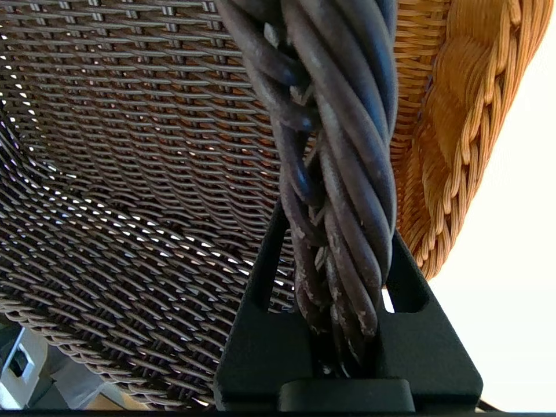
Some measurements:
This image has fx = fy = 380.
Report the depth value at the point at [469, 219]. Give it in metres. Roughly is fine. Number only.

0.27

What is the Euclidean distance between the point at [411, 36] and the point at [486, 140] in metres? Roughly is fine. Number only.

0.08

Distance of the point at [501, 350] from the lens in metres? Roughly is fine. Number only.

0.31

Which is the more faraway one, the point at [488, 229] or the point at [486, 140]?

point at [488, 229]

Between the point at [548, 152] and the point at [460, 99], what's closest to the camera?

point at [460, 99]

how far away is the point at [411, 36] from the camera in this shot
Give it in metres. Roughly is fine. Number only.

0.19

Now find how far the point at [469, 219] is from the point at [460, 99]. Give it in metres. Roughly is fine. Number only.

0.16

